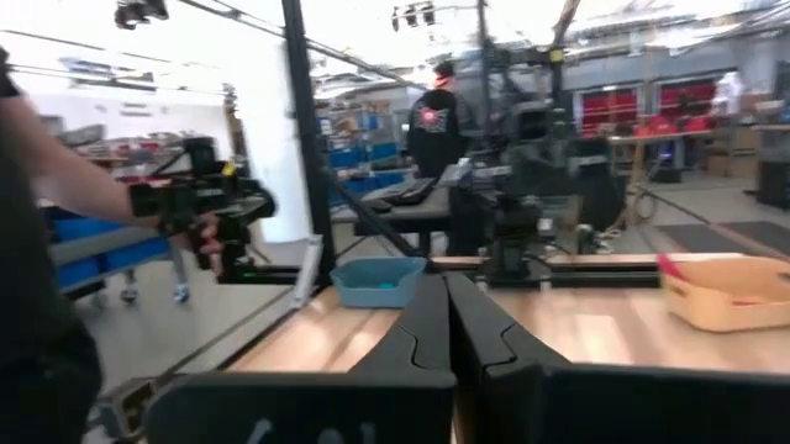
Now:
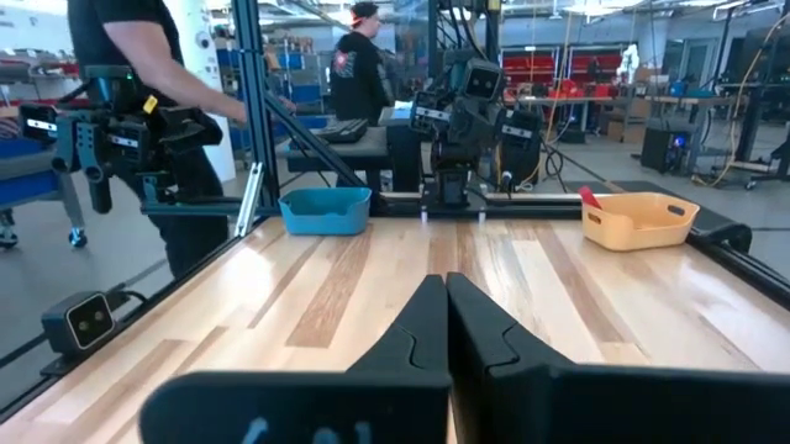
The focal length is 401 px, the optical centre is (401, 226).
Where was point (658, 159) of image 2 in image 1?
[777, 195]
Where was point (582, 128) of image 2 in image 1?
[676, 165]
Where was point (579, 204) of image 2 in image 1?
[660, 271]
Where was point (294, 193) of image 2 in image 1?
[348, 264]
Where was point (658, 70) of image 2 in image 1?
[766, 96]
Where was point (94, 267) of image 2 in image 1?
[194, 320]
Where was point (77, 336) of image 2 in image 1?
[127, 422]
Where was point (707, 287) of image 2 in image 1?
out of view
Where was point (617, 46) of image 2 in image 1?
[710, 75]
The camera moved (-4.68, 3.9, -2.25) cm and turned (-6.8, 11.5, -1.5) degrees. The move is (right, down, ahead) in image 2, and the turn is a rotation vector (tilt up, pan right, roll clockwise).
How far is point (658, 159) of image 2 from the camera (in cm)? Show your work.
Same point in image 1: (777, 195)
Lens distortion: small
Without the rotation = (777, 195) rotated by (6.8, -11.5, 1.5) degrees = (653, 162)
Parallax in x = 653 − 658 = -5 px, too small to triangulate
Estimated depth ≈ 472.3 cm
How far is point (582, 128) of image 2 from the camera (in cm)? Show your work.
Same point in image 1: (676, 165)
Lens distortion: small
Without the rotation = (676, 165) rotated by (6.8, -11.5, 1.5) degrees = (577, 130)
Parallax in x = 577 − 582 = -5 px, too small to triangulate
Estimated depth ≈ 507.7 cm
